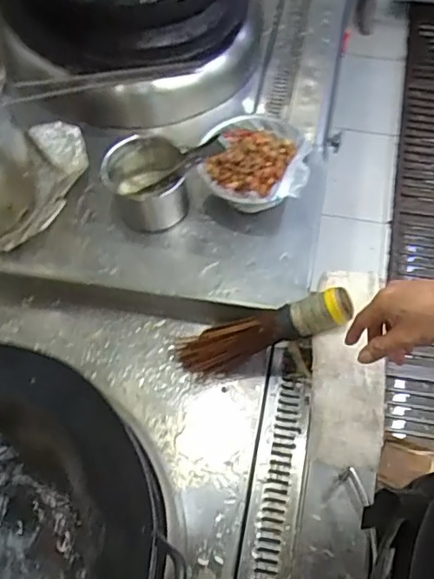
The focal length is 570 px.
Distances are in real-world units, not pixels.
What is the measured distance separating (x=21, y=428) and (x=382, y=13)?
2.402 metres

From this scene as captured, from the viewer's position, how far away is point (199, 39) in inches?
41.30

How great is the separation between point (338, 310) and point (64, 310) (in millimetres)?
428

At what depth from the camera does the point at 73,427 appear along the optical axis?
0.641 m

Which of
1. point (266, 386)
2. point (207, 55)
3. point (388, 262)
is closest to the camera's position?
point (266, 386)

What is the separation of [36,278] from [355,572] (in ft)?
1.981

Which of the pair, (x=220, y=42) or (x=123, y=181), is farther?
(x=220, y=42)

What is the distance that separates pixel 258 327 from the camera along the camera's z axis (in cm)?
78.0

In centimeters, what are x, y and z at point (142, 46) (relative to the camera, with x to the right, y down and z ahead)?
(-12.3, -40.7, 100.5)

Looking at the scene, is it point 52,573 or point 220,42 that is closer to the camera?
point 52,573

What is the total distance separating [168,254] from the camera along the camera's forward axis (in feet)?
2.899

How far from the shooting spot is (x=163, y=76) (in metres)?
1.067

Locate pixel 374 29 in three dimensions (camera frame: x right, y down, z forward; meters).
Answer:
(0.654, -1.069, 2.381)

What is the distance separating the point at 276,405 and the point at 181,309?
20.5cm

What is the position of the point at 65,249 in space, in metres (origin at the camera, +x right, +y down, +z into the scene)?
(-0.232, -0.060, 0.904)

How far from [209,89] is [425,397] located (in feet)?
3.326

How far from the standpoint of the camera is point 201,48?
1.069 m

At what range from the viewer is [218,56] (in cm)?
112.3

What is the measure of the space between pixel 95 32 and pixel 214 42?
211 millimetres

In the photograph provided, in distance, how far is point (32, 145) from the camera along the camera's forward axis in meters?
0.942

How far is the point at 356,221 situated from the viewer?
1.879 meters

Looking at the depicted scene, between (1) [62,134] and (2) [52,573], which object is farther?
(1) [62,134]

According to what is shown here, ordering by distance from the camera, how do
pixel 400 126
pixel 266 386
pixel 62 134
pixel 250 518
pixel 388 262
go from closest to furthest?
pixel 250 518, pixel 266 386, pixel 62 134, pixel 388 262, pixel 400 126
